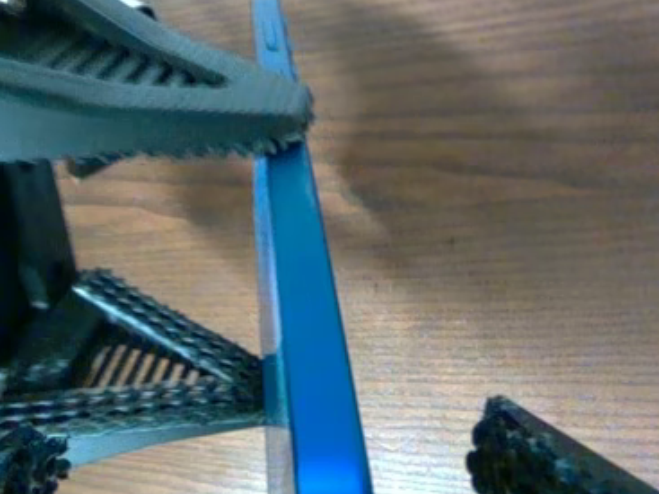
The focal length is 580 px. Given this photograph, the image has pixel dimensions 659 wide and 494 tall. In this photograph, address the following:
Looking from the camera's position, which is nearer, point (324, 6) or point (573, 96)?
point (573, 96)

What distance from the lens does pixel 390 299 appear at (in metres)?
0.267

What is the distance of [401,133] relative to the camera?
28.5 cm

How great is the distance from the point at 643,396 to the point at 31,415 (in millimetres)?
217

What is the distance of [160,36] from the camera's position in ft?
0.359

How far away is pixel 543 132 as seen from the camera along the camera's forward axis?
0.271 metres

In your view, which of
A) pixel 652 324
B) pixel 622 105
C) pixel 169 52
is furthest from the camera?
pixel 622 105

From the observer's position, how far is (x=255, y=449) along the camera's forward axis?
0.864 feet

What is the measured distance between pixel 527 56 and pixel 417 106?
5.2cm

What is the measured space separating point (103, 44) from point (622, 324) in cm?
21.8

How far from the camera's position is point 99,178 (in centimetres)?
32.2

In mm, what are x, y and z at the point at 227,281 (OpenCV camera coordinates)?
(-52, 17, 288)

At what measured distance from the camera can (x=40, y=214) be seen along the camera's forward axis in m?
0.146

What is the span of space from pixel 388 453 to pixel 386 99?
16.4 cm

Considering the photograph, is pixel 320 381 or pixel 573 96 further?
pixel 573 96

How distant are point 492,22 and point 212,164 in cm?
15.2

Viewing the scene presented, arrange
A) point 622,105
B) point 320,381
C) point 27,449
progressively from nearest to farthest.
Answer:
point 320,381 → point 27,449 → point 622,105

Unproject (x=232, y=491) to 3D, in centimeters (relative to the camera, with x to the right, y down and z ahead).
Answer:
(-4.5, 11.2, 26.1)

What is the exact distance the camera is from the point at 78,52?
106 millimetres

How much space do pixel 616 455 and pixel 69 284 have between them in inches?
8.15

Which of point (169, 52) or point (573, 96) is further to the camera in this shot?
point (573, 96)

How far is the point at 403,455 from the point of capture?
249 millimetres

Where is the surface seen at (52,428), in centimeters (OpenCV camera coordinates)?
(-6.6, 4.4, 13.1)
